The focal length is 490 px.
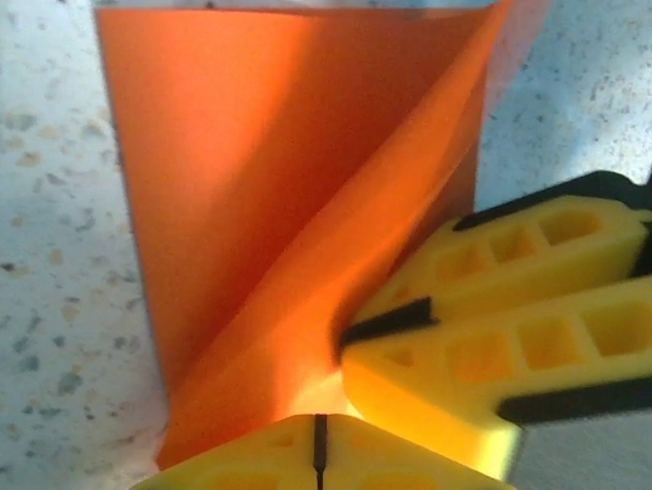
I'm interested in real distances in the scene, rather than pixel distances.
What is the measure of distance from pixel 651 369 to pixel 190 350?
2.89 inches

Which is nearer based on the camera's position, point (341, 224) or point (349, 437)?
point (349, 437)

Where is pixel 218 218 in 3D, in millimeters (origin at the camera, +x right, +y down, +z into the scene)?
(-18, -4, 83)

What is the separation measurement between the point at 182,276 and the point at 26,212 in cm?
2.5

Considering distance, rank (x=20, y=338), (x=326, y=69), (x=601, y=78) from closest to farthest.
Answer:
(x=20, y=338)
(x=326, y=69)
(x=601, y=78)

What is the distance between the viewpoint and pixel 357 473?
0.220ft

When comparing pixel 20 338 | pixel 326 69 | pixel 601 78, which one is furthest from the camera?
pixel 601 78

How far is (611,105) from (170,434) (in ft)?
0.59

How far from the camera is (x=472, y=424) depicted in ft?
0.25

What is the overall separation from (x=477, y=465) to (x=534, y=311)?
0.03m

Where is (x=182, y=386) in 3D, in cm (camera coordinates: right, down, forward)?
(-2.6, 2.6, 8.7)

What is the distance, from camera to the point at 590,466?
0.245ft

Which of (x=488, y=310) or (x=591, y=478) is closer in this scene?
(x=591, y=478)

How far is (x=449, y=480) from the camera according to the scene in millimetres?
65

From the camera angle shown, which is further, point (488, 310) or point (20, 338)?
point (488, 310)

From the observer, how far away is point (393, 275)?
0.379ft

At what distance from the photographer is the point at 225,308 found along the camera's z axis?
3.51 inches

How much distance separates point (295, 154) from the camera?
9.0 centimetres

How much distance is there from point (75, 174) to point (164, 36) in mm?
23

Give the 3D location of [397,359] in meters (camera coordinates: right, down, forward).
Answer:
(0.014, 0.022, 0.095)

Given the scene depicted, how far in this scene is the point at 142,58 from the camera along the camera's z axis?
68 millimetres

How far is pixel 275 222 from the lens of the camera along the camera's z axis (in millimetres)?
91

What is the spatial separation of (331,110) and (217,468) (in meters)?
0.06
